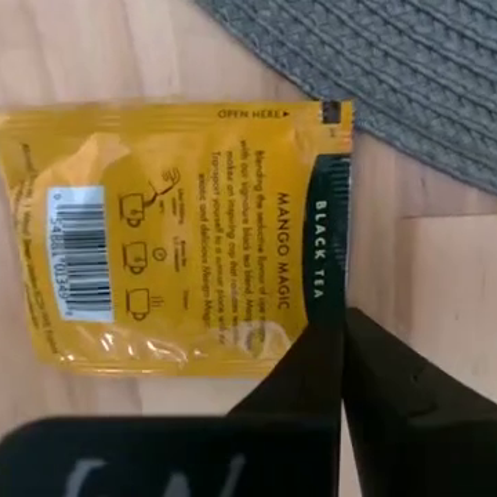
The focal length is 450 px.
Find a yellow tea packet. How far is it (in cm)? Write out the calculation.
Pixel: (153, 236)
Edges: (169, 102), (169, 374)
Size in pixels = 374 − 102 = 272 px
Real size ≈ 6.0 cm
Depth = focal length × real size / size in pixels = 450 × 6.0 / 272 = 9.9 cm
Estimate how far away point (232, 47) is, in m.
0.089
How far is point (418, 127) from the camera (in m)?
0.090
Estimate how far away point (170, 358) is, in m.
0.103
